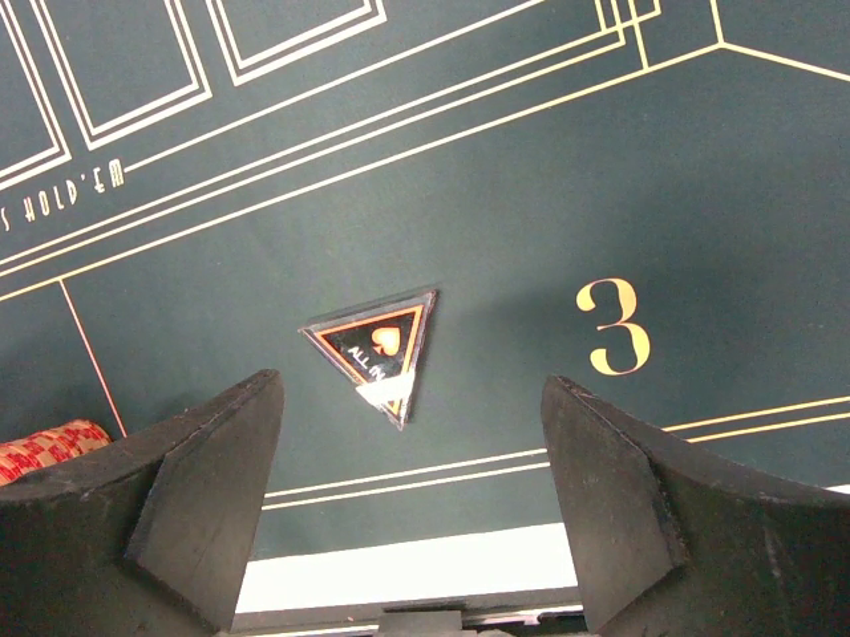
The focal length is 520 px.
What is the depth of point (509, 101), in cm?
21.7
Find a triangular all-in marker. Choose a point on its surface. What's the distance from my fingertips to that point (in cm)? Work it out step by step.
Where the fingertips would meet: at (411, 382), depth ≈ 14.9 cm
Triangular all-in marker: at (373, 341), depth ≈ 25.0 cm
Forward = object depth - fingertip depth = 25.0 - 14.9 = 10.1 cm
Right of the fingertips ≈ -2.0 cm
Down from the fingertips ≈ -0.7 cm
Straight-line distance = √(forward² + right² + down²) = √(10.1² + (-2.0)² + (-0.7)²) = 10.3 cm
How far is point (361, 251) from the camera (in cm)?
24.7
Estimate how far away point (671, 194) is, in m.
0.211
